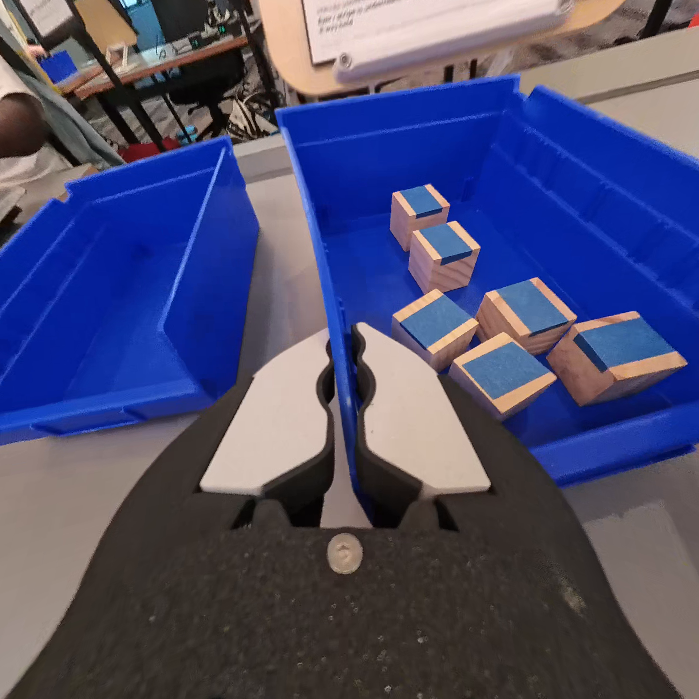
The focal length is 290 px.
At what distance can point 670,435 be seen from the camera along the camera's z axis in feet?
0.413

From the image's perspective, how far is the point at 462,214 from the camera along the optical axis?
307mm

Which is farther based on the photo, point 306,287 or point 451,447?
point 306,287

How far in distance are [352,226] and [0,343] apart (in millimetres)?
331

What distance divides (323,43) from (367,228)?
0.178m

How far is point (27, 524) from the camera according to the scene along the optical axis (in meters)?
0.226

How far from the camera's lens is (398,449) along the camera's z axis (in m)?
0.071

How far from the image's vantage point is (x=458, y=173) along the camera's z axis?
0.295 meters

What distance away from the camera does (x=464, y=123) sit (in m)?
0.263

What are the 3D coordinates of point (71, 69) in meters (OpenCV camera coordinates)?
(-1.931, -1.944, 2.037)

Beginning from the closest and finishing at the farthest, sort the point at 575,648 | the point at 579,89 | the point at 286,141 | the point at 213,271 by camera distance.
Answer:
the point at 575,648, the point at 286,141, the point at 213,271, the point at 579,89

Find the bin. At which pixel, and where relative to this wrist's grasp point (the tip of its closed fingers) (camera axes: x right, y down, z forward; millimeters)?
(492, 128), offset (132, -193, 126)

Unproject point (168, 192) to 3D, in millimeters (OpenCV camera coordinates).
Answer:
(-221, -192, 358)

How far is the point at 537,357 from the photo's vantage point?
0.670 feet

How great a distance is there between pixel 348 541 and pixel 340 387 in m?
0.060

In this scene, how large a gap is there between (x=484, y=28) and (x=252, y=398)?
37.2 centimetres

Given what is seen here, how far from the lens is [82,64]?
2.122 metres

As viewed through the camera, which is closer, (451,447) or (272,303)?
(451,447)
